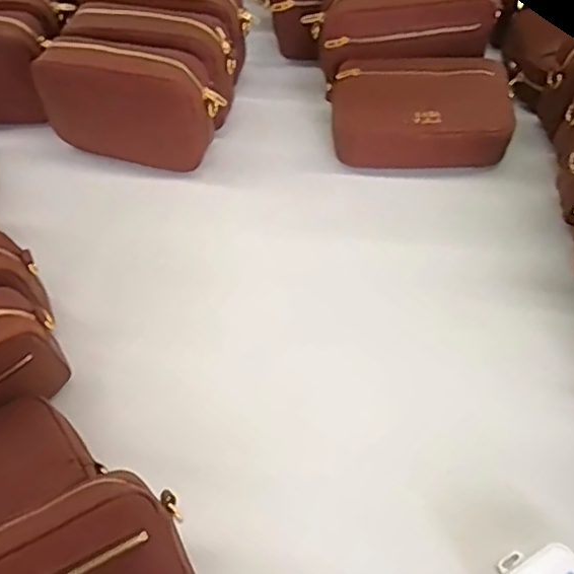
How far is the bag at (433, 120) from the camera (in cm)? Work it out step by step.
Endpoints: (331, 115), (514, 110)
Real span ≈ 20.7 cm
Span in the image = √((514 − 331)² + (115 − 110)²) = 183 px
Focal length ≈ 610 px
Depth = focal length × real span / span in the image = 610 × 20.7 / 183 = 69.0 cm
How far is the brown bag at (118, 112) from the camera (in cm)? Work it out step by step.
Endpoints: (32, 62), (226, 109)
Real span ≈ 22.7 cm
Span in the image = √((226 − 32)² + (109 − 62)²) = 200 px
Depth = focal length × real span / span in the image = 610 × 22.7 / 200 = 69.2 cm
